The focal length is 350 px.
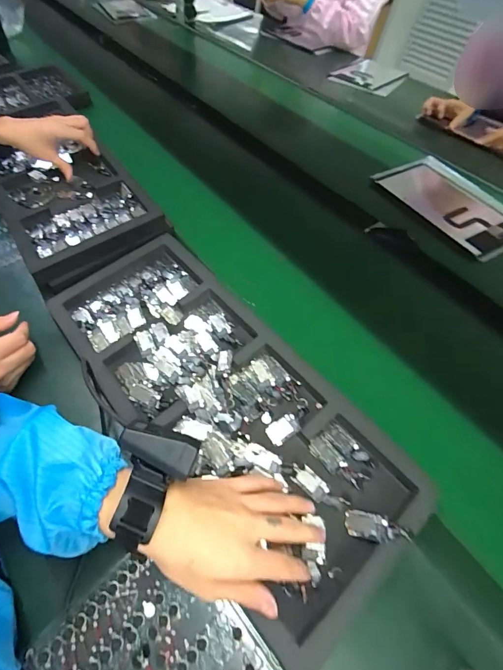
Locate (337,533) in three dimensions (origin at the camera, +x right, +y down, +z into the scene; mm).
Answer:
(79, 193, 399)

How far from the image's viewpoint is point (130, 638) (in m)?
0.343

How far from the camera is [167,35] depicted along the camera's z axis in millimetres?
1073

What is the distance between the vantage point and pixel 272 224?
2.497 ft

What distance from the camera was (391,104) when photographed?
0.953m

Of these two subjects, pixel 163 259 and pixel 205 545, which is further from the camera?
pixel 163 259

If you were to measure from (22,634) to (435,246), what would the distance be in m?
0.779

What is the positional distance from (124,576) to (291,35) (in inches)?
65.93

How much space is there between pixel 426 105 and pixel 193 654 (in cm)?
114.0

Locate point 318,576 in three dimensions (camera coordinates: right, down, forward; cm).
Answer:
(5.7, 22.8, 38.7)

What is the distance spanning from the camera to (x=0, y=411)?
13.35 inches

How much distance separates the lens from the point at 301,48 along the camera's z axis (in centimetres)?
117.9

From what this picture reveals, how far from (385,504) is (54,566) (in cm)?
34.9

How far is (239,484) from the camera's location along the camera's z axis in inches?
14.68

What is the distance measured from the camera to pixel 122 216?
1.732 ft

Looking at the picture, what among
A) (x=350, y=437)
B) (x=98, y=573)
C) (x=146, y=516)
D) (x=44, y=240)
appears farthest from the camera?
(x=44, y=240)

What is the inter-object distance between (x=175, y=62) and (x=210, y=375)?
1.277m

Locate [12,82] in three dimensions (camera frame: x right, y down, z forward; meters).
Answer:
(-0.629, -0.668, 0.736)

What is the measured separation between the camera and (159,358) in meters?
0.459

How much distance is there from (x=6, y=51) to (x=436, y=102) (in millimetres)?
1228

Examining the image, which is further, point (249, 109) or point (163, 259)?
point (249, 109)

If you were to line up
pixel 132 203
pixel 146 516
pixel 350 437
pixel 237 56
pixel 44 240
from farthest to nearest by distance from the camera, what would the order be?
pixel 237 56 > pixel 132 203 > pixel 44 240 > pixel 350 437 > pixel 146 516
